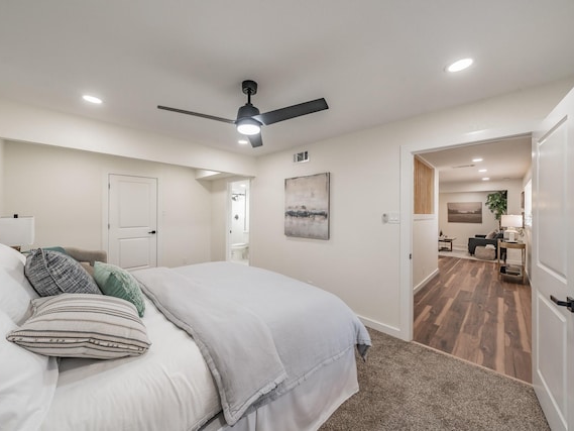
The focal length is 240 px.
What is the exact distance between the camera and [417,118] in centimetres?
267

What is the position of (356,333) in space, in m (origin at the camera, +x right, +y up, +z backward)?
(0.52, -0.89, -1.86)

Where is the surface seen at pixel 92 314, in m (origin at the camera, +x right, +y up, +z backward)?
(-0.86, -0.43, -1.02)

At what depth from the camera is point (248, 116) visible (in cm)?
190

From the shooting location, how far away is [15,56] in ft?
5.15

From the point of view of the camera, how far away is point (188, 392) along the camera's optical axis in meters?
1.00

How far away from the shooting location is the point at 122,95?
6.97ft

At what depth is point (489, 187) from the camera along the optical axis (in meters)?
7.78

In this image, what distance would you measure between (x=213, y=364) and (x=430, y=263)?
521 centimetres

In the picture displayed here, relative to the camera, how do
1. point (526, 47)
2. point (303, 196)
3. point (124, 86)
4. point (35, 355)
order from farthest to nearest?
point (303, 196)
point (124, 86)
point (526, 47)
point (35, 355)

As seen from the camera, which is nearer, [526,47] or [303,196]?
[526,47]

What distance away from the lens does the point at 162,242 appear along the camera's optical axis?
4.66 meters

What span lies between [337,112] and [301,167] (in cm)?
129

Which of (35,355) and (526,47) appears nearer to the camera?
(35,355)

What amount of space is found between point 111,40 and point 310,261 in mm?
3188

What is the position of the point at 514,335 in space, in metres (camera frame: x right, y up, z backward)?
(2.58, -1.37, -2.89)

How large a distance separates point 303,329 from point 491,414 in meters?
1.48

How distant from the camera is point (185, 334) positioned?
1253 mm

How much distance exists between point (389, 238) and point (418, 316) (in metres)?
1.36

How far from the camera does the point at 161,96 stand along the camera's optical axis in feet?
7.06

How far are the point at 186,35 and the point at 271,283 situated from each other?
186 centimetres

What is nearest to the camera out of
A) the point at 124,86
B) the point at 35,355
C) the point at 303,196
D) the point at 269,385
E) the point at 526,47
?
the point at 35,355

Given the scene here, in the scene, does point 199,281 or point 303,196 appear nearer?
point 199,281
